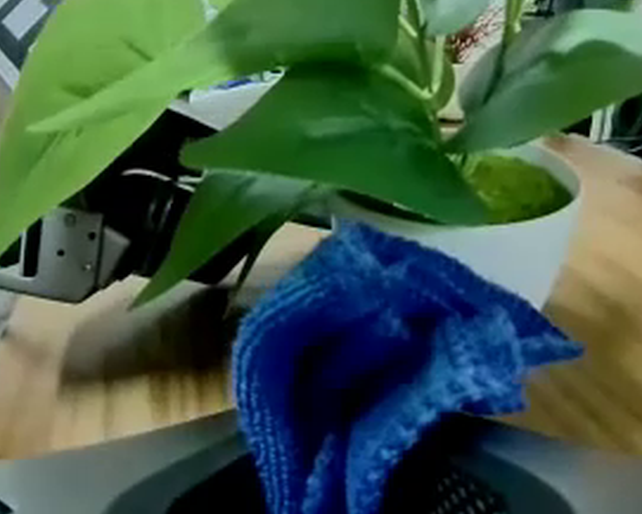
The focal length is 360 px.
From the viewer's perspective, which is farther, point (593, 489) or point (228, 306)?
point (228, 306)

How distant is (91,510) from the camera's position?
2.01 inches

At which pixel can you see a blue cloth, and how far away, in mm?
(356, 380), 82 mm

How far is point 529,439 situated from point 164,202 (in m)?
0.17

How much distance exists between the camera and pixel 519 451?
0.226 ft

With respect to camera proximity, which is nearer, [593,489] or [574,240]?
[593,489]

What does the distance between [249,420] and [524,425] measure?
113 millimetres

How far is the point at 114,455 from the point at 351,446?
0.05 metres

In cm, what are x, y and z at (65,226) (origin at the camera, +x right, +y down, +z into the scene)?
(-10.9, -1.2, 13.7)

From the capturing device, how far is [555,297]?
177 mm

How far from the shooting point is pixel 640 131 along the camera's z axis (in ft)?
3.73

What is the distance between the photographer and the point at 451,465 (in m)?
0.07

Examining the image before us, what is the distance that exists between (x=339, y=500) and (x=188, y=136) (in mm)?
143

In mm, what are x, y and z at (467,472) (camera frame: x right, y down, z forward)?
(30, 46, 66)

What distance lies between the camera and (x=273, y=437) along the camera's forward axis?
0.07 metres

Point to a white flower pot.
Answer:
(498, 249)

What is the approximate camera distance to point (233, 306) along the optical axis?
211 millimetres

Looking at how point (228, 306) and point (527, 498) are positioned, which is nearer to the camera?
point (527, 498)

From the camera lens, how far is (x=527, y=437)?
0.243 ft
